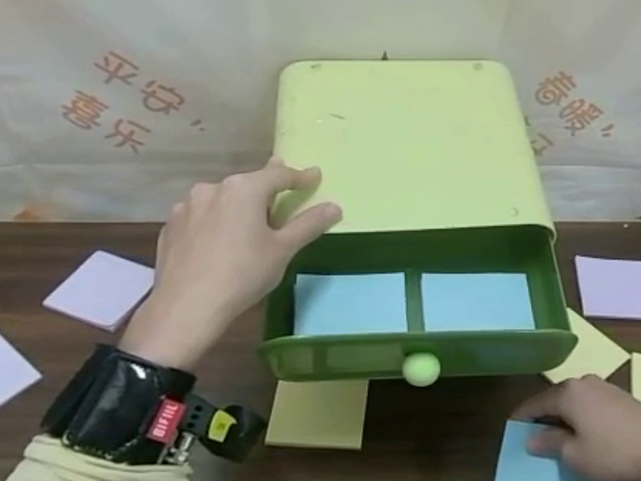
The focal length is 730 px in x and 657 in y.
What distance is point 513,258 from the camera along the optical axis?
51.6cm

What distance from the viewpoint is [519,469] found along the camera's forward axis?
53.7 centimetres

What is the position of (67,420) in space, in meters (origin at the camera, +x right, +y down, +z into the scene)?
(-0.116, 0.092, 0.377)

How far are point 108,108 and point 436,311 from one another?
45.9 cm

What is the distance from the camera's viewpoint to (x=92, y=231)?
776 mm

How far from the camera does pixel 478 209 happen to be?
1.622 feet

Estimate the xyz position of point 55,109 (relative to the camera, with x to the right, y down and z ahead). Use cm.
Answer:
(-22.2, -12.5, 66.0)

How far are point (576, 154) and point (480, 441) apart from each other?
0.313 meters

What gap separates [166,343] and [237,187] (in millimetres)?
108

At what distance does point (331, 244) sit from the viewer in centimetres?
53.3

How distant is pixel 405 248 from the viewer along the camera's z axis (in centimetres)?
51.8

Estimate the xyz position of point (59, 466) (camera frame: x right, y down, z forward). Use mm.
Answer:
(-115, 112, 367)

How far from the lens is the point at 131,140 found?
2.268ft

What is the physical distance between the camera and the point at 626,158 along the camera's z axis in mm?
694

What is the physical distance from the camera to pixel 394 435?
24.25 inches
